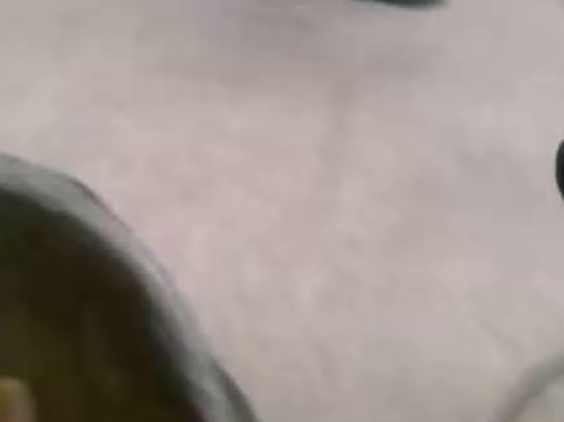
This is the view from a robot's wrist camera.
depth of point 97,87
[centimeters] Roughly is fine. Spell it out. Answer: one hundred twenty-eight centimetres
Is point 322,141 located more distant from the camera compared to point 481,23? Answer: no
Is point 509,0 farther from the camera than point 166,200, or is it the other way around? Answer: point 509,0
